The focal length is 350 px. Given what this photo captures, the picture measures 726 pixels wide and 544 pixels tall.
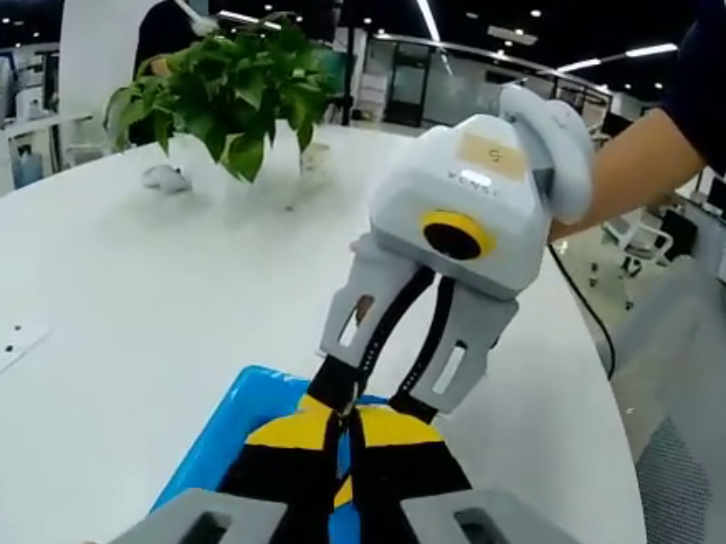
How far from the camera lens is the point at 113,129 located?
0.404 meters

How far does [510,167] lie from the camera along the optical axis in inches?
4.51

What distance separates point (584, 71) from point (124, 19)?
682.8 centimetres

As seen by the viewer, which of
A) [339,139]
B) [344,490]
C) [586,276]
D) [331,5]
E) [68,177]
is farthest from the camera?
[586,276]

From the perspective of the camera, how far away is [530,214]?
0.110 meters

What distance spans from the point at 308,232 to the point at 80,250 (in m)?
0.353

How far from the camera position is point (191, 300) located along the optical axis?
1.115 feet

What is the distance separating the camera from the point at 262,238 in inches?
19.09

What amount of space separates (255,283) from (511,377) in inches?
11.62

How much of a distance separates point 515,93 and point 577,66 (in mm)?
6725

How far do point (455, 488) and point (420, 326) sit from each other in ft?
0.995

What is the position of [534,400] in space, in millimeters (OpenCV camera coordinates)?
(163, 123, 285)

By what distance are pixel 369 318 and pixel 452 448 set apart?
0.149 metres

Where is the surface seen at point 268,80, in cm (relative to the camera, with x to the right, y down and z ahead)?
(-13.7, -28.4, 44.8)

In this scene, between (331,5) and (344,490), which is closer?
(344,490)

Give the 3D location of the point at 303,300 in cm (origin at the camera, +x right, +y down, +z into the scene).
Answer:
(-6.5, 3.1, 37.5)

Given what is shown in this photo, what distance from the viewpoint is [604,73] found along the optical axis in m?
4.270

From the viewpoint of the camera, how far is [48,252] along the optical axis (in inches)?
13.85

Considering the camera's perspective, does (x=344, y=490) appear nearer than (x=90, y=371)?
Yes

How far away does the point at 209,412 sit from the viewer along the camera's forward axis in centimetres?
23.0

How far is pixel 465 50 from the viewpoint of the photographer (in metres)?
5.085

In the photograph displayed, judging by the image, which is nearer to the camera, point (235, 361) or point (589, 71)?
point (235, 361)

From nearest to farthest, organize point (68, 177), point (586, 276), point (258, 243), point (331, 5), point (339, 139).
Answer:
point (258, 243) → point (68, 177) → point (339, 139) → point (331, 5) → point (586, 276)
